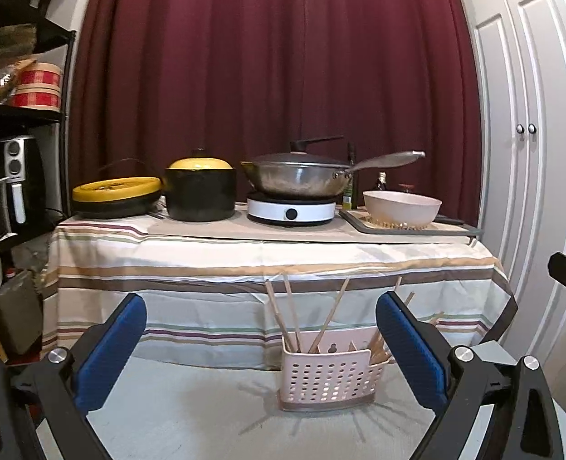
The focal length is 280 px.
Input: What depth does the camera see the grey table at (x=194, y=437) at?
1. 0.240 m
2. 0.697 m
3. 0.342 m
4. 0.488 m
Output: 3. 0.342 m
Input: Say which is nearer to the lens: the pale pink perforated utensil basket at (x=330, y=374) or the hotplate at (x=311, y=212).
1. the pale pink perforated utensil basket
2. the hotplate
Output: 1. the pale pink perforated utensil basket
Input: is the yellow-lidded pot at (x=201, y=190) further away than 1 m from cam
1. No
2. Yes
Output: 1. No
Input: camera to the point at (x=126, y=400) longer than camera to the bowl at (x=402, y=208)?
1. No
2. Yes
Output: 1. No
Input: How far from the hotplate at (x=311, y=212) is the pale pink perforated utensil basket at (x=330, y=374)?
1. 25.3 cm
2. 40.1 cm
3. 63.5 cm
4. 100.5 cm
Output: 2. 40.1 cm
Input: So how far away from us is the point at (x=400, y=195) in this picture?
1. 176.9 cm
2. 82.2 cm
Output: 2. 82.2 cm
